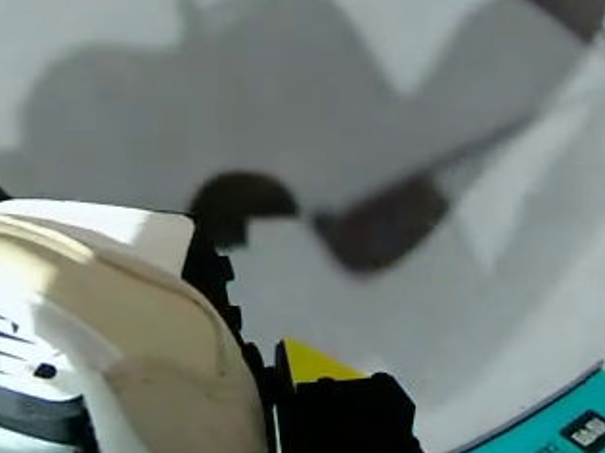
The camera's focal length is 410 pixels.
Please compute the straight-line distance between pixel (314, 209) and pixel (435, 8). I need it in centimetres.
I get 17.2cm.

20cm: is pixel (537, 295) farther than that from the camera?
Yes.

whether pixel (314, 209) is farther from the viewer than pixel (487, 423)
No.

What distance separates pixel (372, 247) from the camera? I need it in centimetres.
26.5cm or so.

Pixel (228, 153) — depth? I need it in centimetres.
Around 23.1cm.

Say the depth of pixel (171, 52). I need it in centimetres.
Roughly 21.3cm from the viewpoint.

